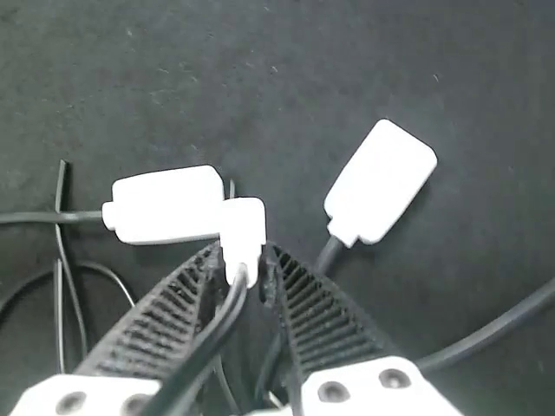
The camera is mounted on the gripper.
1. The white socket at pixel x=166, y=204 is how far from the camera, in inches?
7.2 in
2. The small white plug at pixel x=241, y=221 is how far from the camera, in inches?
5.1 in
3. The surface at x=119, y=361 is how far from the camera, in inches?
3.2 in
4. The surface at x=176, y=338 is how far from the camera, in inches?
3.5 in
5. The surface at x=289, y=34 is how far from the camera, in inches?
8.5 in
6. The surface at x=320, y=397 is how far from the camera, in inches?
3.0 in
